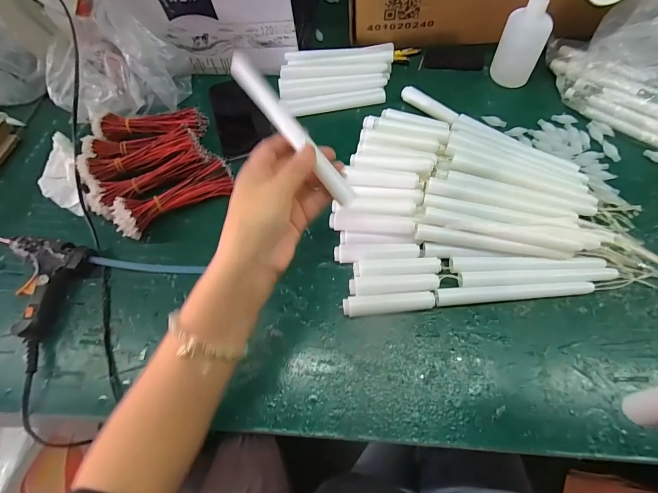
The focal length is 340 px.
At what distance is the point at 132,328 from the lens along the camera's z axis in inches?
14.29

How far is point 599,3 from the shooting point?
1.265 ft

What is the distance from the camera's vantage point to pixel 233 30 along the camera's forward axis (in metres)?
0.47

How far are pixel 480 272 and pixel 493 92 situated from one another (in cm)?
29.0

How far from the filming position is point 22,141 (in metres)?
0.50

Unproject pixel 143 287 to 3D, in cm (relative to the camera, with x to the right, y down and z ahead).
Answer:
(-20.5, 4.6, 38.0)

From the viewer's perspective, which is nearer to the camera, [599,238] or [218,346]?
[218,346]

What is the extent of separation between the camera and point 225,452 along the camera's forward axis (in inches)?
36.04

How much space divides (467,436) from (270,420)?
0.17 m

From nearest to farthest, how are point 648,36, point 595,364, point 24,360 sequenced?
point 595,364, point 24,360, point 648,36

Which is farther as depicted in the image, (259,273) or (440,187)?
(440,187)

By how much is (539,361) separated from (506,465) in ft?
0.84

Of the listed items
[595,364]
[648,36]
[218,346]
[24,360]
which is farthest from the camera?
[648,36]

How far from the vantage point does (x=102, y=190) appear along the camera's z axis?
410mm

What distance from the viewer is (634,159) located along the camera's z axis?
1.327ft

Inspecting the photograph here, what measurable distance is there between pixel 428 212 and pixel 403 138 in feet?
0.31

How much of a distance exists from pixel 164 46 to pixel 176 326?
42.5 cm

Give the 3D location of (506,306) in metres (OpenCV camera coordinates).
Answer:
(0.175, 0.059, 0.339)

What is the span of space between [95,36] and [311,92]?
288 mm

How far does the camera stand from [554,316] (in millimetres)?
331

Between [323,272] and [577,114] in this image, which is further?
[577,114]

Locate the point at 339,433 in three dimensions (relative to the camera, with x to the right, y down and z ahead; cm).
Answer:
(0.9, 16.4, 30.1)

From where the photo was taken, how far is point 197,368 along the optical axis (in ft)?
0.79
